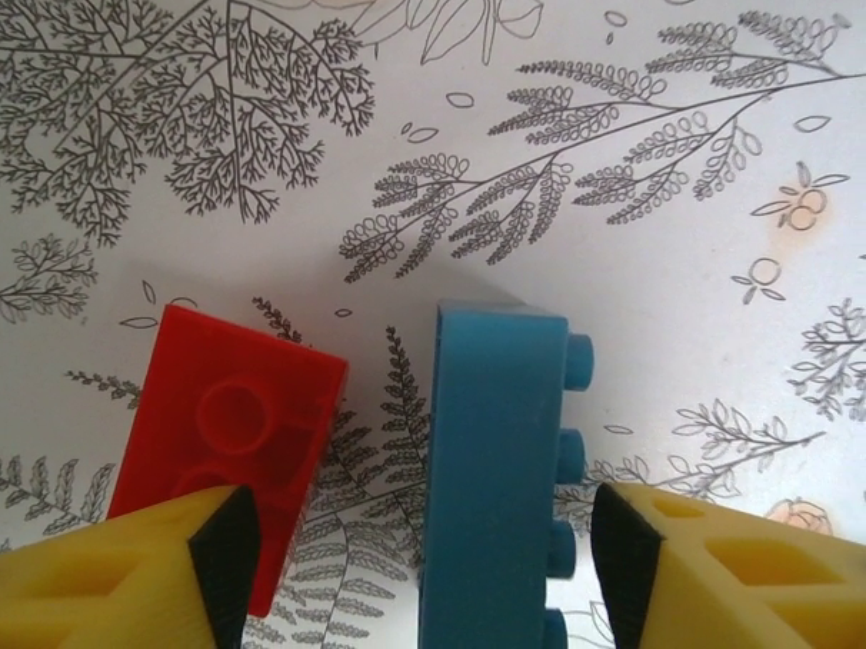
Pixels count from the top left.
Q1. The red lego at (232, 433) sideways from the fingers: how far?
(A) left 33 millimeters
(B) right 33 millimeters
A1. (A) left 33 millimeters

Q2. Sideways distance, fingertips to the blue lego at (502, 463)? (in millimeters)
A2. right 13 millimeters

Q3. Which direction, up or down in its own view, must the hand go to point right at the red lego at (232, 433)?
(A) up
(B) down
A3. (A) up

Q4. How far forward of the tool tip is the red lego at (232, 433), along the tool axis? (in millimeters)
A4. 7 millimeters

